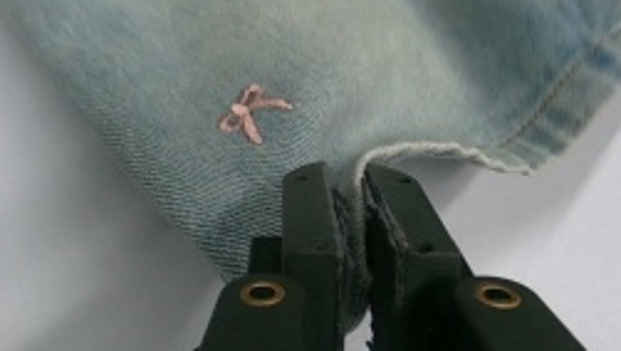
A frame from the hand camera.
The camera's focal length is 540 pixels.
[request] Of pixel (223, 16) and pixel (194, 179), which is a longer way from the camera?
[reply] Pixel (223, 16) is farther.
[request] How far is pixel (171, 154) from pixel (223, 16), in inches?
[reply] Straight line: 2.4 in.
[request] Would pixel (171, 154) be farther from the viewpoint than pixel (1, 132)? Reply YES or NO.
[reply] NO
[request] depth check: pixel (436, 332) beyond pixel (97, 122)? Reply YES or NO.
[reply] NO
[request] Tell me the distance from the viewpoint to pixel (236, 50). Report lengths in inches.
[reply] Approximately 6.6 in.
